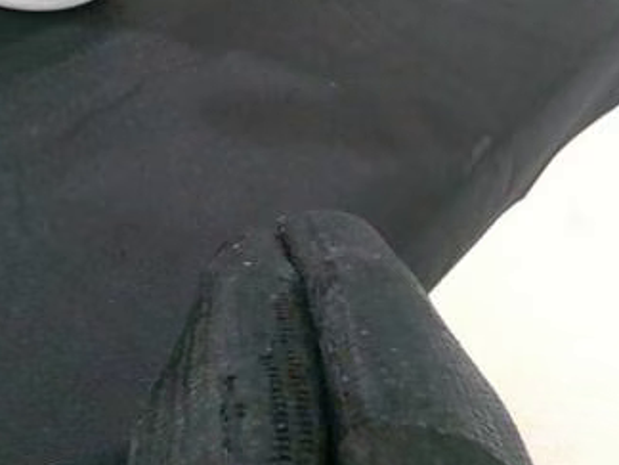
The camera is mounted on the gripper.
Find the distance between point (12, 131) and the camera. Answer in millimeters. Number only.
161

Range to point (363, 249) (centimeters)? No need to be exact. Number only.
8

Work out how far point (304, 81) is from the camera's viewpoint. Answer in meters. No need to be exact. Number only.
0.21

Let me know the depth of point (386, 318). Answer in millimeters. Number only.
67

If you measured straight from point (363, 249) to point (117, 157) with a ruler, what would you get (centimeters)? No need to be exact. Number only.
11

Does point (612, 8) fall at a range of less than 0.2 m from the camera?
No.

